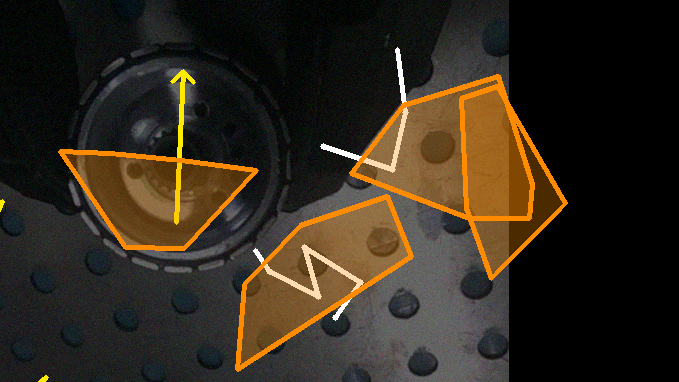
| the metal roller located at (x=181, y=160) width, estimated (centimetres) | 3.6 |
